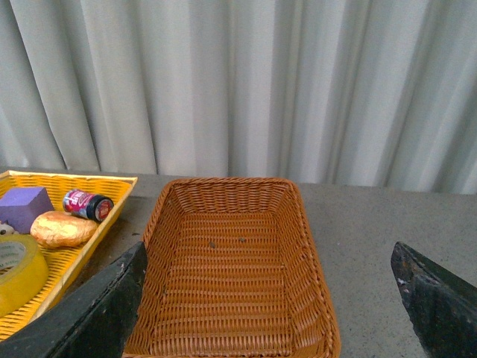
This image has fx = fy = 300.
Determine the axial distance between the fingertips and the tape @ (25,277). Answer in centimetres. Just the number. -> 20
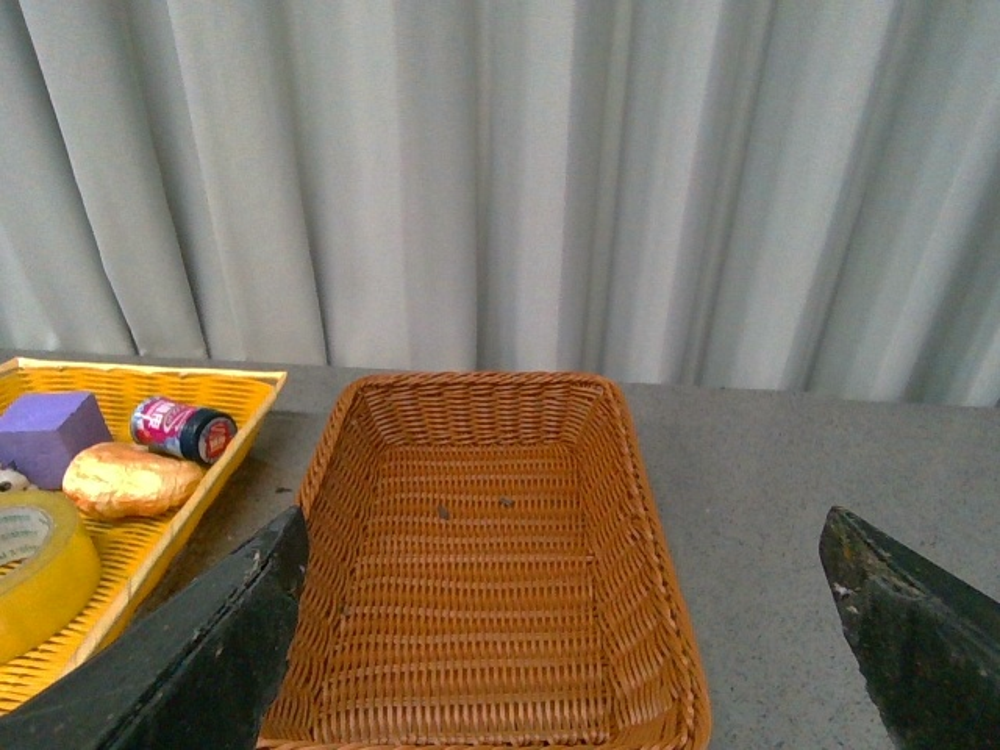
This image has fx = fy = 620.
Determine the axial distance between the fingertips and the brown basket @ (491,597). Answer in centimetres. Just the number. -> 21
